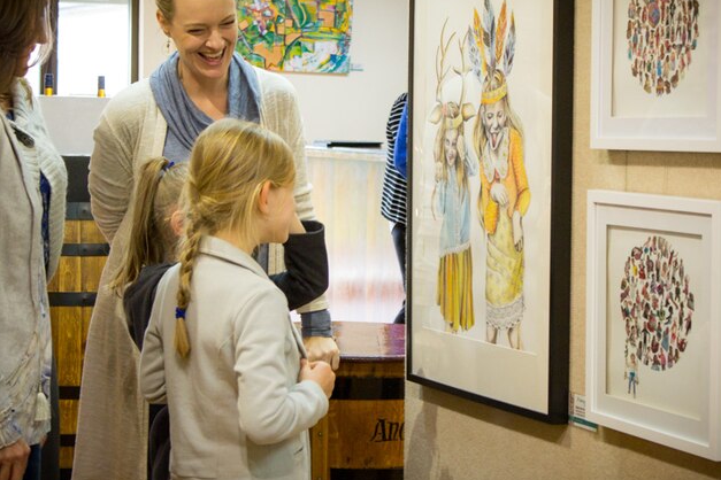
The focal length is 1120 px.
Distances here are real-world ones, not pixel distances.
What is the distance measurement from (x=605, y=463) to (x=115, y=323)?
104 centimetres

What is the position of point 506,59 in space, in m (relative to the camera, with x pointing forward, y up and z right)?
(2.29, 0.37, 0.30)

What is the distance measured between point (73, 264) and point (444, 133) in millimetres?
2116

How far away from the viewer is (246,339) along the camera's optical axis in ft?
5.56

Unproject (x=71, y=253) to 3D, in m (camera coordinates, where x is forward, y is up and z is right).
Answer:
(4.13, -0.05, -1.07)

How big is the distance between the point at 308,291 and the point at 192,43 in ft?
1.82

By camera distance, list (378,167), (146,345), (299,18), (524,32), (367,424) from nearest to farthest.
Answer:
1. (146,345)
2. (524,32)
3. (367,424)
4. (378,167)
5. (299,18)

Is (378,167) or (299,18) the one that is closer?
(378,167)

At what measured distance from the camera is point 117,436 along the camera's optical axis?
238cm

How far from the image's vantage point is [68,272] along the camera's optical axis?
4141 millimetres

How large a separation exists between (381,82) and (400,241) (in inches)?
151

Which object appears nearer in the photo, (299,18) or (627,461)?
(627,461)

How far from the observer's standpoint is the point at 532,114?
88.1 inches

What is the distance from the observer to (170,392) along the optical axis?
1811 millimetres

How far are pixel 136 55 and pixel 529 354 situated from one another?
6.82 metres

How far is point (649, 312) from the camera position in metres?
2.02

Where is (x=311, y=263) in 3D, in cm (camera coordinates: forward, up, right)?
(209, -4, -9)

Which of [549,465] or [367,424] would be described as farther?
[367,424]

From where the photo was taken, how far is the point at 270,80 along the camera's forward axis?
236cm

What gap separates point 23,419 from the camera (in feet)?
5.68

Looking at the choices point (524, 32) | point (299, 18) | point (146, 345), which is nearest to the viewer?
point (146, 345)

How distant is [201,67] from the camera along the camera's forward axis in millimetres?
2249

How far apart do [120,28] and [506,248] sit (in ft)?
22.4
